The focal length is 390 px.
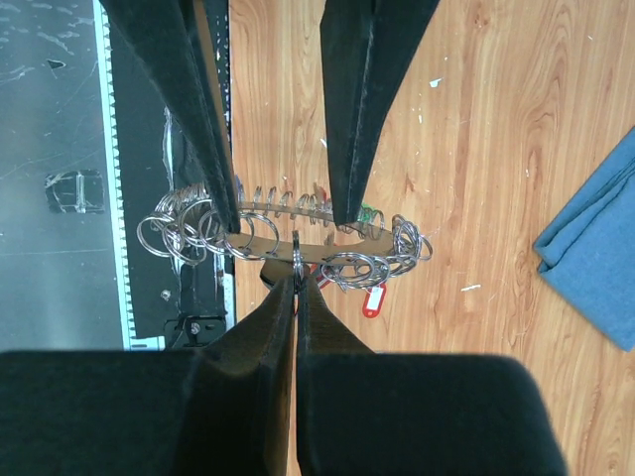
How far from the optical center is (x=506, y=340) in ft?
1.677

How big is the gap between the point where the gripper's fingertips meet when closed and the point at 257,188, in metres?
0.298

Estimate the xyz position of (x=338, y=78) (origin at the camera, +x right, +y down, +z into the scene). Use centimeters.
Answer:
(0.7, -4.7, 11.5)

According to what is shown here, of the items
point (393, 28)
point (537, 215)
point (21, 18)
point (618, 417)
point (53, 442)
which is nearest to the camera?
point (53, 442)

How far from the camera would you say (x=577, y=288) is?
1.588 ft

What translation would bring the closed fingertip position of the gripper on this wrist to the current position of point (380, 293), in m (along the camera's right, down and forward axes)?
(0.087, 0.051, 0.324)

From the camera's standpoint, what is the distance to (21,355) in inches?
1.31

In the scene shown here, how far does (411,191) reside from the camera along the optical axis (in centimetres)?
45.4

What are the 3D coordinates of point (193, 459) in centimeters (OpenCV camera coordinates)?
(-1.1, 2.0, 3.4)

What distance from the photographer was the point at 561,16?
432 mm

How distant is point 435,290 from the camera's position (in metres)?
0.484

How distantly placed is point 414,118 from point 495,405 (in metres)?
0.443

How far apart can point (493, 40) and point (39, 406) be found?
1.682ft

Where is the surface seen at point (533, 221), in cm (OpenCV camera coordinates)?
(27.4, -1.7, 48.0)

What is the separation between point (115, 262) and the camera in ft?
1.412

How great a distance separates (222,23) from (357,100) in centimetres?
36.2

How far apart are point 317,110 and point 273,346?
1.238 ft

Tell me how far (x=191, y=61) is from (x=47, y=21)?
1.344 feet

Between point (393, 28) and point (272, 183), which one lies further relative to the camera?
point (272, 183)

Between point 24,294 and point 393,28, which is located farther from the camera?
point 24,294

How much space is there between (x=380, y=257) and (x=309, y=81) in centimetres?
30.4

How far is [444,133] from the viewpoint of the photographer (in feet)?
1.458

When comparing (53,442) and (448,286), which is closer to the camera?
(53,442)

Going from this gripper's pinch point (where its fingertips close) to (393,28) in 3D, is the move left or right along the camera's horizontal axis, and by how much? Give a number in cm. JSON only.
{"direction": "right", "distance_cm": 2.4}

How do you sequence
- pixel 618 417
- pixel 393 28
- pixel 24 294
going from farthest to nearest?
pixel 618 417 → pixel 24 294 → pixel 393 28

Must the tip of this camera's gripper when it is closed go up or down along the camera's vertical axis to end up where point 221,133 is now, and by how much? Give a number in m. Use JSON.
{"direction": "up", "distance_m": 0.046}

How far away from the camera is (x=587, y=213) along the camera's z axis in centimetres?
46.9
